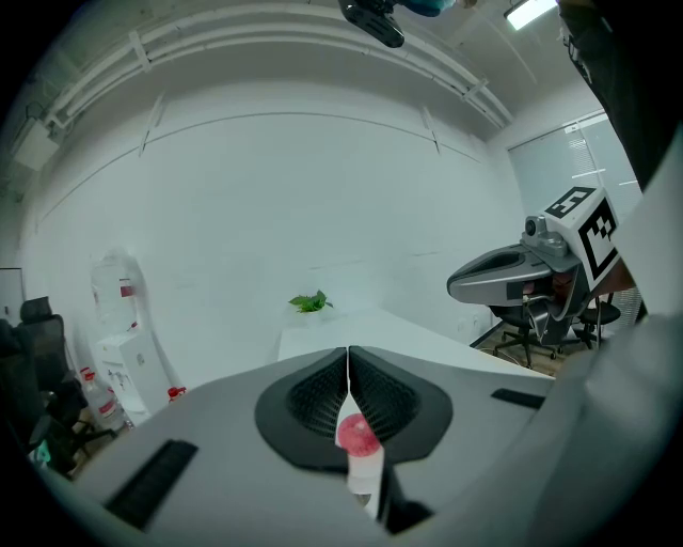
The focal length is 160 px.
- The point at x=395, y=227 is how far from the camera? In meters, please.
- ~1.062 m
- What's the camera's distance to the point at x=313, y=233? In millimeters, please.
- ~905 mm
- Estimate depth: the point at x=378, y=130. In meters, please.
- ~1.020 m
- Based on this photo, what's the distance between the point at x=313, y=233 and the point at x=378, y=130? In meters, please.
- ~1.009 m
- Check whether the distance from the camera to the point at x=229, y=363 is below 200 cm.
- yes
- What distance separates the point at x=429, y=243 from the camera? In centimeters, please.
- ~115.5 cm
